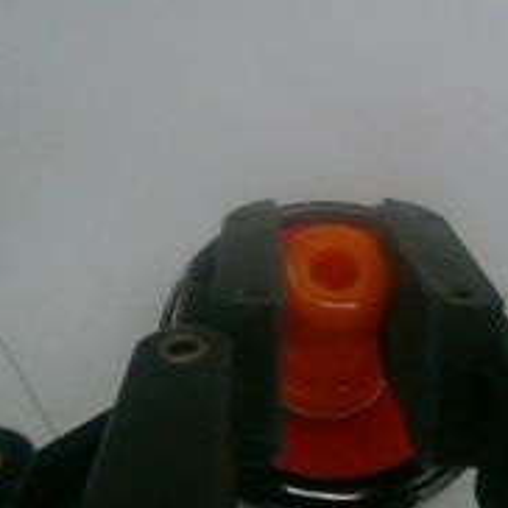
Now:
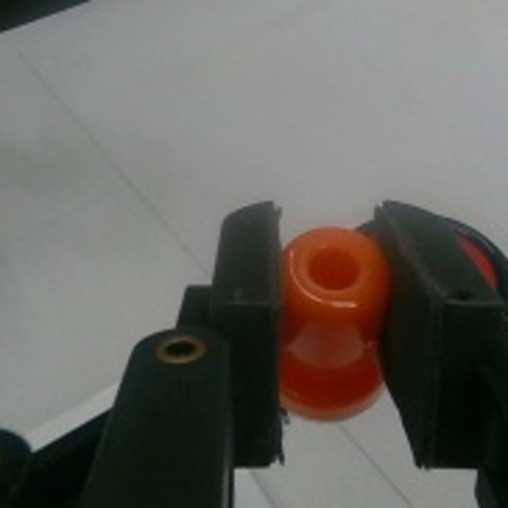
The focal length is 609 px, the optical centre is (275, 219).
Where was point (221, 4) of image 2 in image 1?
out of view
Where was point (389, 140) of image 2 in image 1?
[294, 53]
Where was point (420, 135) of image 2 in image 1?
[341, 45]
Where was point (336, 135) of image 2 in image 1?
[212, 41]
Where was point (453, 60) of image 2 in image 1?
out of view
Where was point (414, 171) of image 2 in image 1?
[331, 107]
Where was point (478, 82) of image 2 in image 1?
out of view
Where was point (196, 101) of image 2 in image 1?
out of view
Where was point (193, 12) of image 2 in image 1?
out of view
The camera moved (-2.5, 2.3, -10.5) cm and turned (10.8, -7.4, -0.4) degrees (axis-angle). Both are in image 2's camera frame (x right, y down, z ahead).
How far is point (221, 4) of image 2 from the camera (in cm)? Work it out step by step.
Same point in image 1: out of view, so can't triangulate
Depth ≈ 44.9 cm
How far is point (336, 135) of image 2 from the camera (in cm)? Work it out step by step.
Same point in image 1: (212, 41)
Lens distortion: small
With the camera's turn undone = (212, 41) rotated by (-10.8, 7.4, 0.4) degrees = (293, 161)
Shift in x = 293 − 336 = -43 px
Pixels from centre = 293 − 275 = 18 px
Depth = (focal length × move right − pixels from centre × move ahead) / shift = (609 × (-2.5) − 18 × (-10.5)) / (-43) = (-1522.5 − (-189)) / (-43) = -1333.5 / (-43) = 31.0 cm
